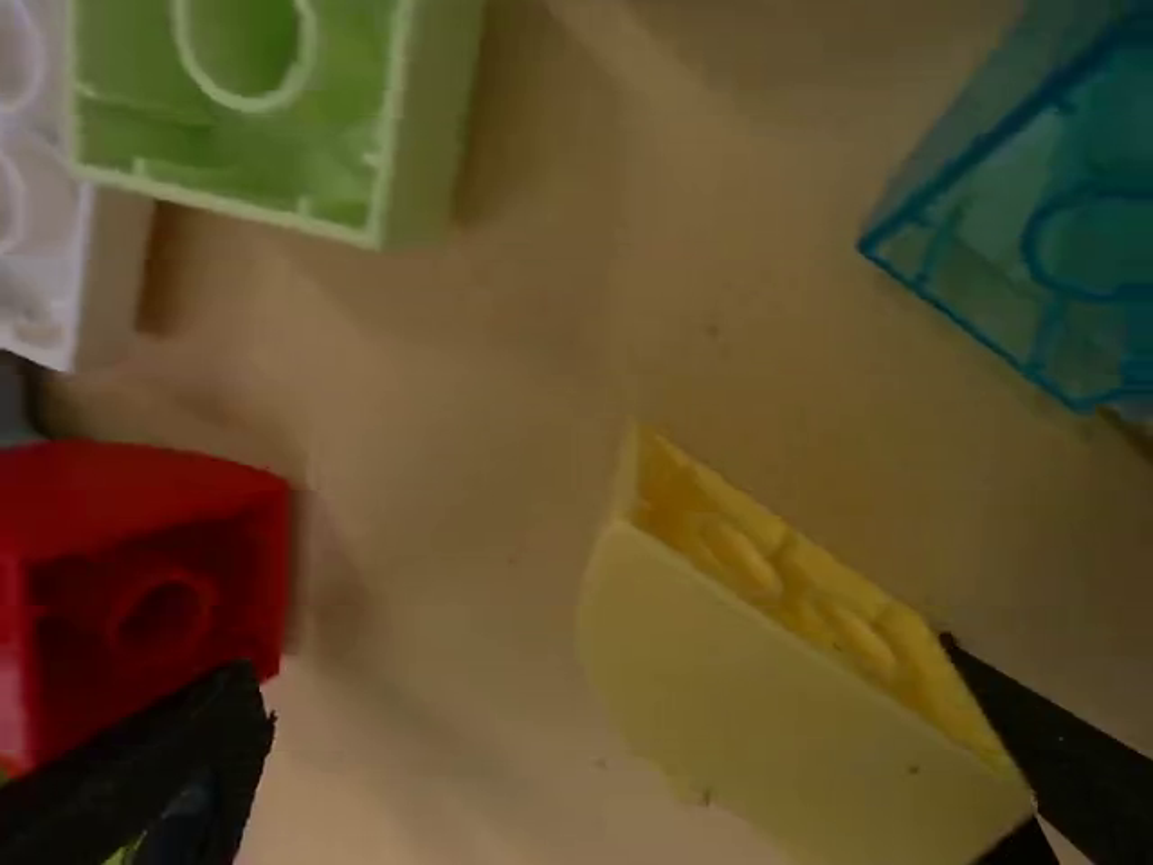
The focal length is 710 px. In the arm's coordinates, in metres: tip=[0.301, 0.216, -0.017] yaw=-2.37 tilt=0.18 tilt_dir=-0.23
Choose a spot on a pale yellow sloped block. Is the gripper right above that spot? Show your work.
Pale yellow sloped block: pixel (775, 692)
Going straight down, the gripper lands at: (600, 657)
Gap right in the picture ≈ 0.020 m
Gap up in the picture ≈ 0.017 m (measured parallel to the ground, though from here the point appears below the landing spot)
Picture right, in the arm's axes = (cos(yaw), sin(yaw)) = (cos(-2.37), sin(-2.37)) = (-0.717, -0.697)
Picture up, in the arm's axes = (-sin(yaw), cos(yaw)) = (0.697, -0.717)
Move = gap right * picture right + gap up * picture up = 0.020 * (-0.717, -0.697) + 0.017 * (0.697, -0.717) = (-0.002, -0.026) m
Target = tip + move = (0.301, 0.216) + (-0.002, -0.026) = (0.299, 0.190) m
Length of the move = sqrt((-0.002)^2 + (-0.026)^2) = 0.026 m
Lined up (within 0.02 m)? 0.026 >= 0.02, so no
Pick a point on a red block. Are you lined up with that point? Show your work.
Red block: pixel (154, 597)
Going straight down, the gripper lands at: (600, 657)
Gap right in the picture ≈ -0.055 m
Gap up in the picture ≈ 0.016 m
Picture right, in the arm's axes = (cos(yaw), sin(yaw)) = (cos(-2.37), sin(-2.37)) = (-0.717, -0.697)
Picture up, in the arm's axes = (-sin(yaw), cos(yaw)) = (0.697, -0.717)
Move = gap right * picture right + gap up * picture up = -0.055 * (-0.717, -0.697) + 0.016 * (0.697, -0.717) = (0.051, 0.027) m
Target = tip + move = (0.301, 0.216) + (0.051, 0.027) = (0.352, 0.243) m
Length of the move = sqrt(0.051^2 + 0.027^2) = 0.058 m
Lined up (within 0.02 m)? 0.058 >= 0.02, so no
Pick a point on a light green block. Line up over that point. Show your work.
Light green block: pixel (271, 109)
Going straight down, the gripper lands at: (600, 657)
Gap right in the picture ≈ -0.029 m
Gap up in the picture ≈ 0.071 m
Picture right, in the arm's axes = (cos(yaw), sin(yaw)) = (cos(-2.37), sin(-2.37)) = (-0.717, -0.697)
Picture up, in the arm's axes = (-sin(yaw), cos(yaw)) = (0.697, -0.717)
Move = gap right * picture right + gap up * picture up = -0.029 * (-0.717, -0.697) + 0.071 * (0.697, -0.717) = (0.070, -0.031) m
Target = tip + move = (0.301, 0.216) + (0.070, -0.031) = (0.371, 0.185) m
Length of the move = sqrt(0.070^2 + (-0.031)^2) = 0.077 m
Lined up to begin with (within 0.02 m)? 0.077 >= 0.02, so no
